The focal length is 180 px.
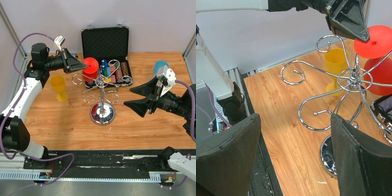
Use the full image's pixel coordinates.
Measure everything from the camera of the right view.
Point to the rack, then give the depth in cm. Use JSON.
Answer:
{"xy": [352, 77], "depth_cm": 28.2}

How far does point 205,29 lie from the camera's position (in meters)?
0.716

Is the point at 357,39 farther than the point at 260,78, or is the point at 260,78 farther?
the point at 260,78

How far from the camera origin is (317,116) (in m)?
0.632

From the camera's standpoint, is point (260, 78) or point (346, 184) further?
point (260, 78)

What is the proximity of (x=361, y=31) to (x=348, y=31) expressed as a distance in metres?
0.026

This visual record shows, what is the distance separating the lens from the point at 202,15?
67.8 cm

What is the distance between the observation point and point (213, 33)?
0.737 m

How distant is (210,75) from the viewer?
0.488 meters

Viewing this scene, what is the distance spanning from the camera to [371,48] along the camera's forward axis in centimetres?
32.1

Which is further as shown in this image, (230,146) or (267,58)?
(267,58)

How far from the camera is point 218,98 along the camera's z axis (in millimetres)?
545

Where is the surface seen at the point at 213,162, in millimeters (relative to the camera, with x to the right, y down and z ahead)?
(-33, 26, 73)

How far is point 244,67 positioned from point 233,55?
87 mm

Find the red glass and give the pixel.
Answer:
(385, 75)

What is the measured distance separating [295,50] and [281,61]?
3.55 inches

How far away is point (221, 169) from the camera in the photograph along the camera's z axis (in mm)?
79

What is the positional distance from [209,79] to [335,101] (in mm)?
432

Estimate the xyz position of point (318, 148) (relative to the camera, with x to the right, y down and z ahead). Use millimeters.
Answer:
(78, 160, 558)
